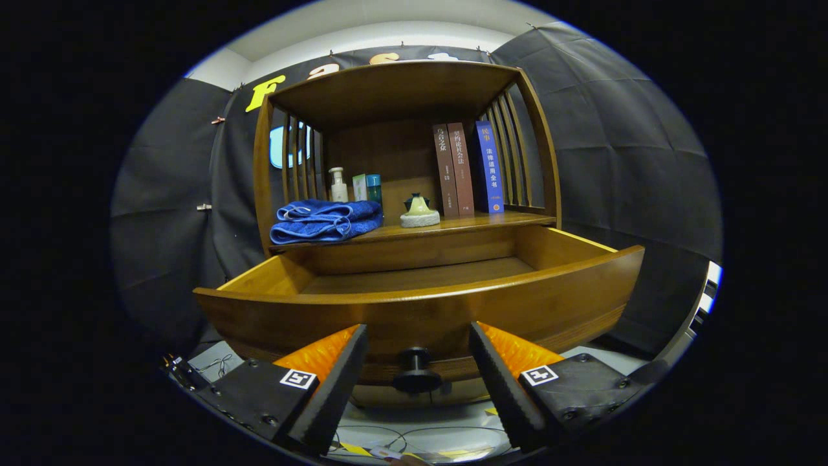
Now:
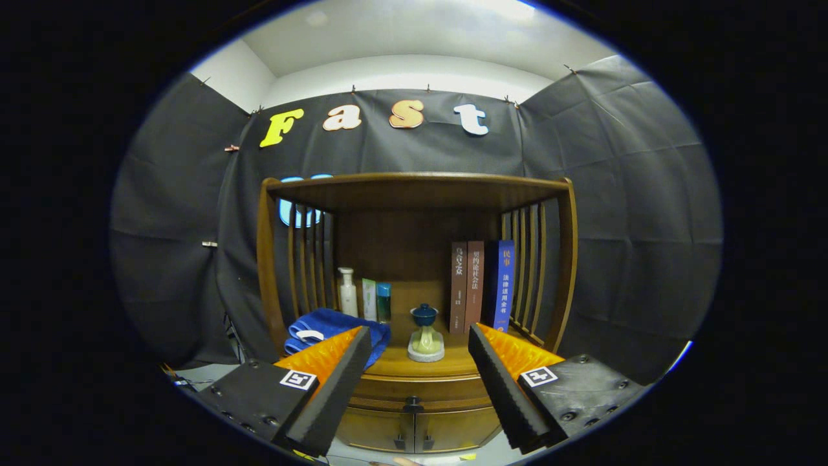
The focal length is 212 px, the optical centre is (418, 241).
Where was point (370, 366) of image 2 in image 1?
[362, 234]
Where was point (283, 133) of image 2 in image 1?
[267, 96]
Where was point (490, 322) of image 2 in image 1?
[483, 199]
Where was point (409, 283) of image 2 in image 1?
[399, 182]
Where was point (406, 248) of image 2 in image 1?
[393, 152]
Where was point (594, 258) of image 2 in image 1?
[581, 167]
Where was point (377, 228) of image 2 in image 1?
[364, 138]
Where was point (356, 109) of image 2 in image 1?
[335, 66]
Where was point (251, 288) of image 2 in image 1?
[249, 242]
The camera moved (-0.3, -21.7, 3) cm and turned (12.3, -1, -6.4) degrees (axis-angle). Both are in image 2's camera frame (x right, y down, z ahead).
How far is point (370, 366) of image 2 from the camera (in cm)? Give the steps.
In image 1: (362, 234)
Lens distortion: too large to triangulate
Depth ≈ 32.4 cm
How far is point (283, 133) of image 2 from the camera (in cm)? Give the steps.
In image 1: (267, 96)
Lens distortion: too large to triangulate
Depth ≈ 92.5 cm
